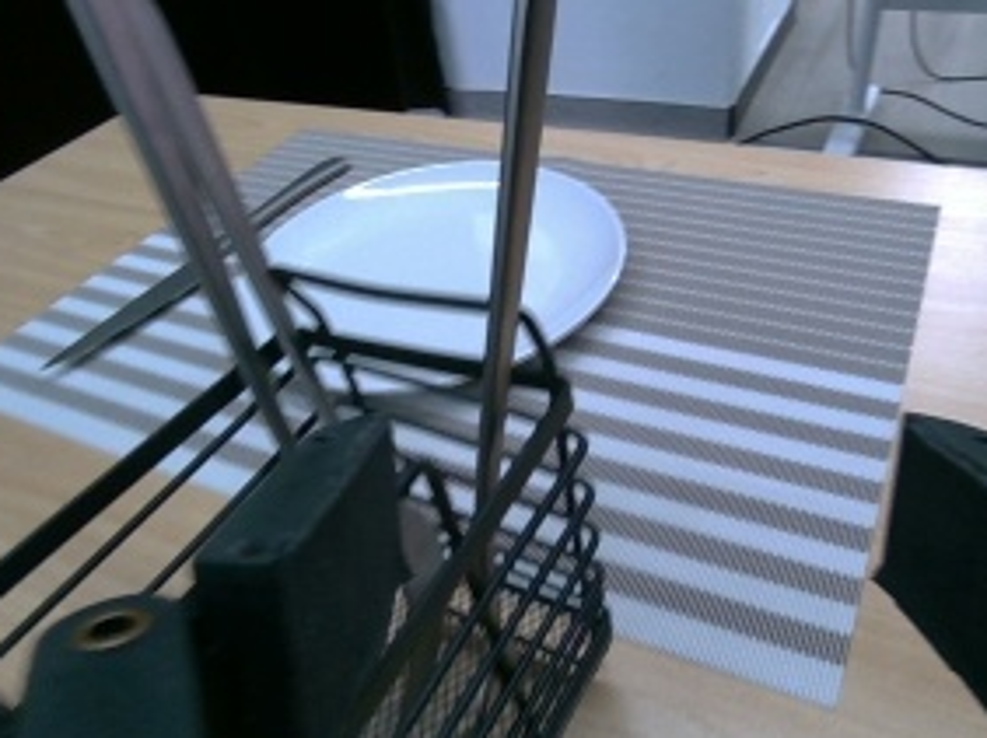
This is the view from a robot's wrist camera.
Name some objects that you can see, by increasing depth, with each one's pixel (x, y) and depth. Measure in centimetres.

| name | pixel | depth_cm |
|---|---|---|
| metal utensil | [145, 75] | 15.3 |
| metal utensil | [169, 292] | 42.3 |
| white plate | [418, 229] | 44.3 |

